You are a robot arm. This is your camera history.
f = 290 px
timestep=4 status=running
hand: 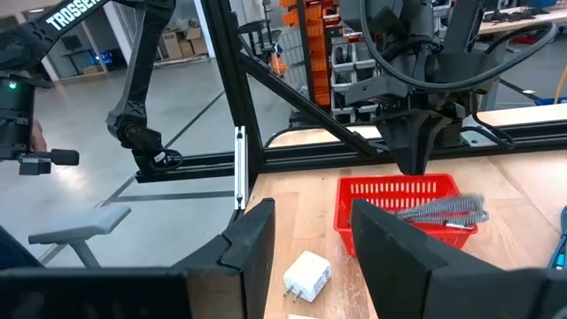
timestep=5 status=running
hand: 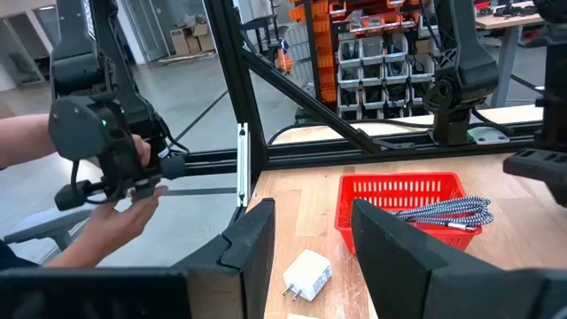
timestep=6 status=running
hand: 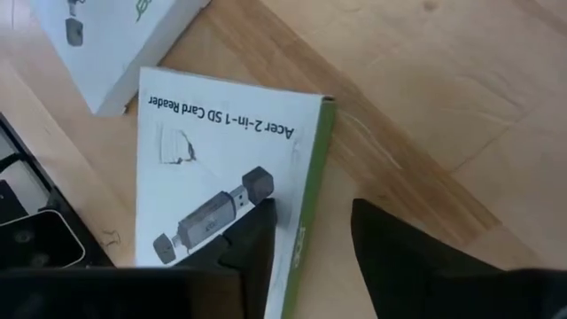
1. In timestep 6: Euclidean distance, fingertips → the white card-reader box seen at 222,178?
roughly 0.035 metres
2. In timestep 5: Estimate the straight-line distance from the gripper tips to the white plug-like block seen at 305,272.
roughly 0.242 metres
